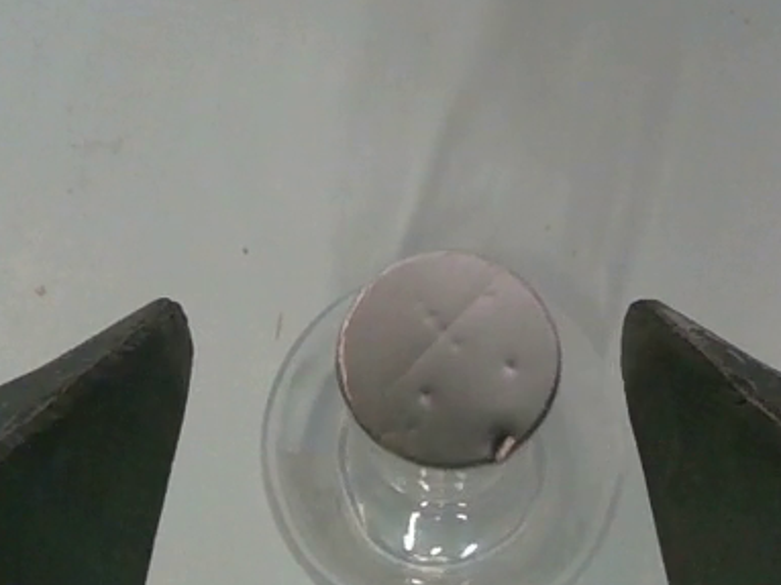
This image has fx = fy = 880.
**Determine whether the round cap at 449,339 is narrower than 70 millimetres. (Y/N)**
Y

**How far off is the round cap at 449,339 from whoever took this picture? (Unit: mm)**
127

